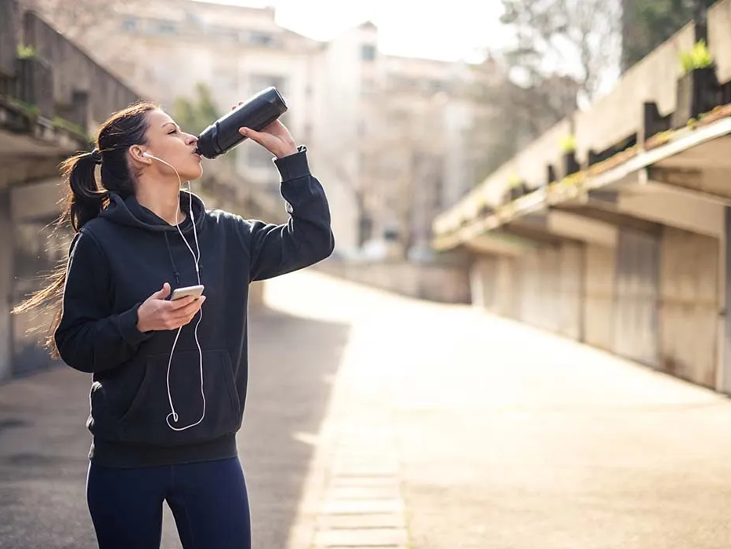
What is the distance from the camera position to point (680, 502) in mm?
5917

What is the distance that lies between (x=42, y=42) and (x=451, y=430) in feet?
20.9

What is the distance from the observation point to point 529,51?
103 ft

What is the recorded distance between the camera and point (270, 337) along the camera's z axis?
2075 centimetres

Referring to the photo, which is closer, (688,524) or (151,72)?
(688,524)

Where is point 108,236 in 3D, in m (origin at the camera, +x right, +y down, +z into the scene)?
(-0.67, -0.10, 2.47)

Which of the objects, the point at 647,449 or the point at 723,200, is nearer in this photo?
the point at 647,449

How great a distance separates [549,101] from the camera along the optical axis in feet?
108

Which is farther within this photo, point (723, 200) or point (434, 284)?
point (434, 284)

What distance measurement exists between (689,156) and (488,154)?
99.0 feet

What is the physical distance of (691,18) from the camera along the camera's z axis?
1970cm

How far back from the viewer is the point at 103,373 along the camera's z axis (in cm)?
249

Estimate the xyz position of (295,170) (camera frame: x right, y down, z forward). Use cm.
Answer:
(-20, -29, 270)

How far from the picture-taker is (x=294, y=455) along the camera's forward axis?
302 inches

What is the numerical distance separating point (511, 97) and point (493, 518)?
2943cm

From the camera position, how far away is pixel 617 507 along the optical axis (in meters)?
5.78

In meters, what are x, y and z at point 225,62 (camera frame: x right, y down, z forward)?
(-8.67, -13.10, 58.97)

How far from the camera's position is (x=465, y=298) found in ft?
145

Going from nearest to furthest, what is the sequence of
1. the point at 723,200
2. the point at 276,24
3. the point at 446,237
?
1. the point at 723,200
2. the point at 446,237
3. the point at 276,24

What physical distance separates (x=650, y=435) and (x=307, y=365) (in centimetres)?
740

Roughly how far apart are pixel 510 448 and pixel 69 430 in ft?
12.8

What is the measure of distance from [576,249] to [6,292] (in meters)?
12.3

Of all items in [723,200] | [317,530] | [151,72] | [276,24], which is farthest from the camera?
[276,24]
